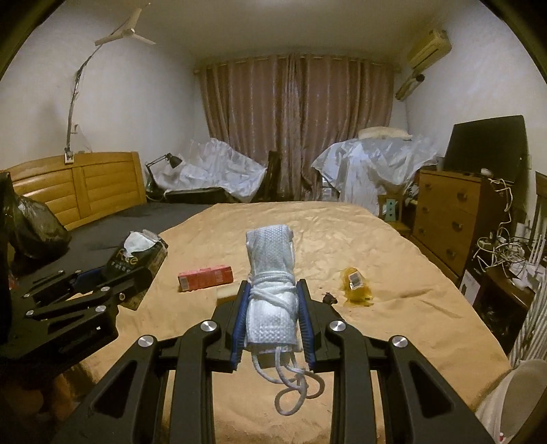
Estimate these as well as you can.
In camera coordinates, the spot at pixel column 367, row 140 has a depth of 2.00 m.
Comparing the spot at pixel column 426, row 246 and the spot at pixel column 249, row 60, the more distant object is the spot at pixel column 249, row 60.
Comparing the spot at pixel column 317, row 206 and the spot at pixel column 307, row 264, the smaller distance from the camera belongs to the spot at pixel column 307, row 264.
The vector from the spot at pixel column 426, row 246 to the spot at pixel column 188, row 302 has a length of 1.69 m.
